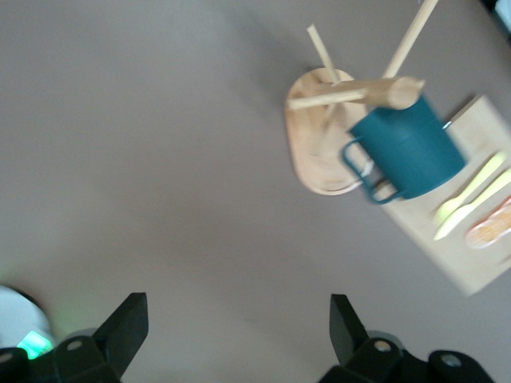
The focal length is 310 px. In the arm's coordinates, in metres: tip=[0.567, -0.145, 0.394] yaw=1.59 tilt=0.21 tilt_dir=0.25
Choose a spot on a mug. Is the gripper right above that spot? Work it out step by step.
Mug: at (407, 143)
Spot straight below the gripper: (240, 164)
Error right in the picture ≈ 0.155 m
Error up in the picture ≈ 0.068 m
Picture right, in the arm's axes = (cos(yaw), sin(yaw)) = (cos(1.59), sin(1.59)) = (-0.019, 1.000)
Picture up, in the arm's axes = (-sin(yaw), cos(yaw)) = (-1.000, -0.019)
Move = error right × picture right + error up × picture up = 0.155 × (-0.019, 1.000) + 0.068 × (-1.000, -0.019) = (-0.071, 0.154) m
New position = tip + move = (0.567, -0.145) + (-0.071, 0.154) = (0.496, 0.009) m
Distance to move = √((-0.071)² + 0.154²) = 0.170 m
Lined up (within 0.02 m)? 0.170 ≥ 0.02, so no
